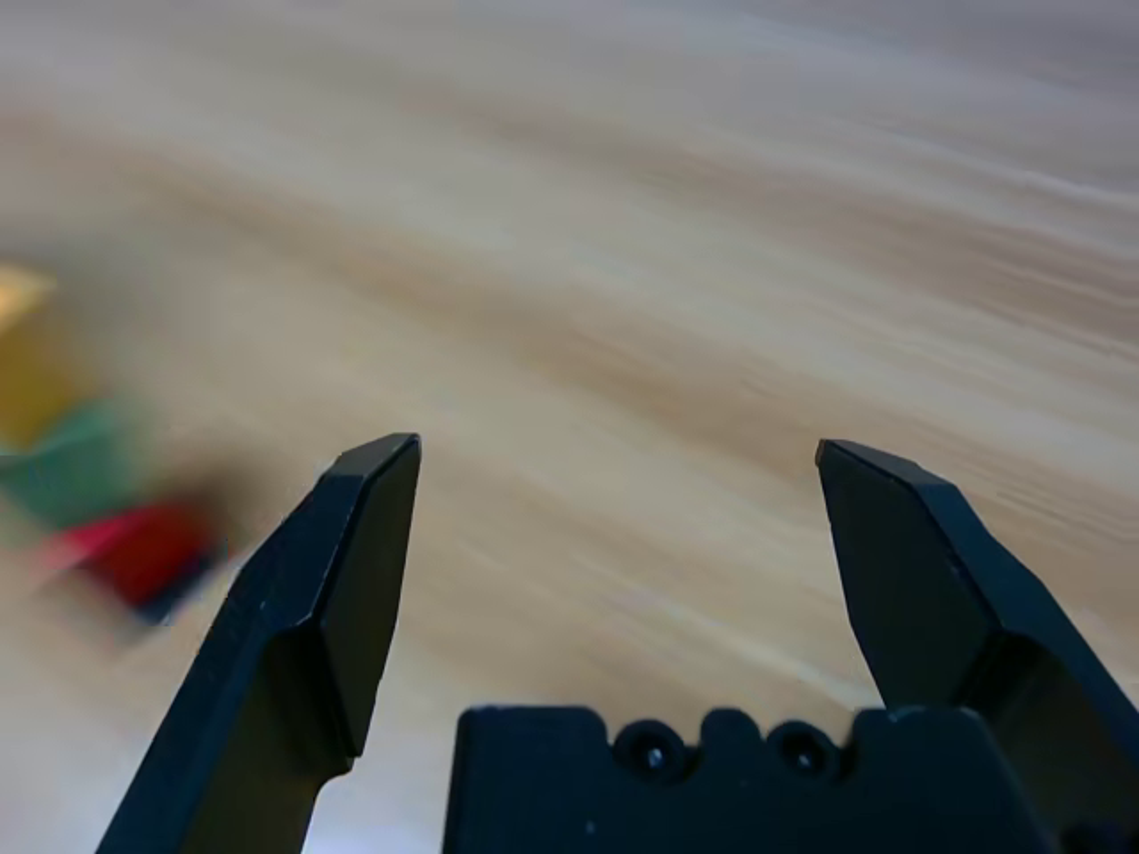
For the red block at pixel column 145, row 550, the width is 45 mm.
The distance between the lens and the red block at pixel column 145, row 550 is 262 mm.
